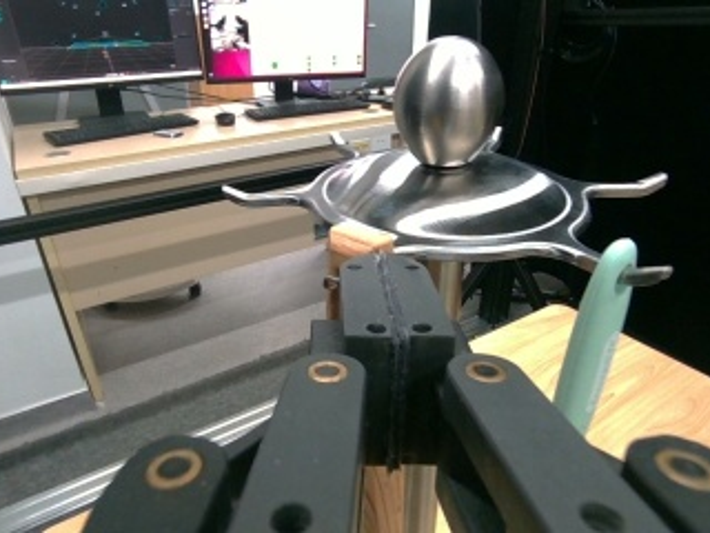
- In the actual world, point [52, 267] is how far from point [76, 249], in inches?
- 3 inches
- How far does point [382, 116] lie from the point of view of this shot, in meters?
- 1.63 meters
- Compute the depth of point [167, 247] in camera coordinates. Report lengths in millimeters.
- 1377 millimeters
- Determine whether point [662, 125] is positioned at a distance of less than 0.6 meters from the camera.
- No
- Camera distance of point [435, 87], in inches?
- 5 inches
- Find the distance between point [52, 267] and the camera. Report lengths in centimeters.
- 120 centimeters
